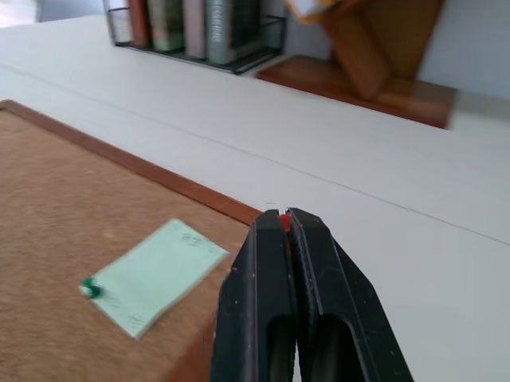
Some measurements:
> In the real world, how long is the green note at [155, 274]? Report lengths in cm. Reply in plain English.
The longest side of the green note at [155, 274] is approximately 7.5 centimetres.
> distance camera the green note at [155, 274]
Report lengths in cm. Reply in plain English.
Seen from the camera, the green note at [155, 274] lies at a depth of 19.0 centimetres.
